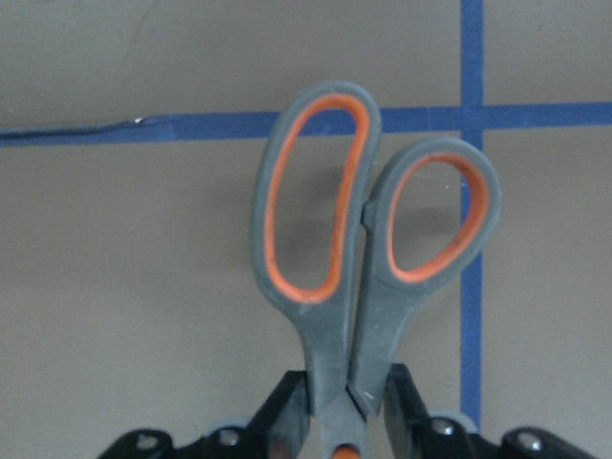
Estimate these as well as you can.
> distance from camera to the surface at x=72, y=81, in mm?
Around 161 millimetres
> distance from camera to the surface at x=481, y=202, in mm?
Around 172 millimetres
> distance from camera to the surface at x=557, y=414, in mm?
Around 204 millimetres
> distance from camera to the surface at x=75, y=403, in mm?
Around 173 millimetres
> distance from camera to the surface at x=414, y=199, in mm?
Around 183 millimetres
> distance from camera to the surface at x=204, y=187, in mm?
Around 171 millimetres
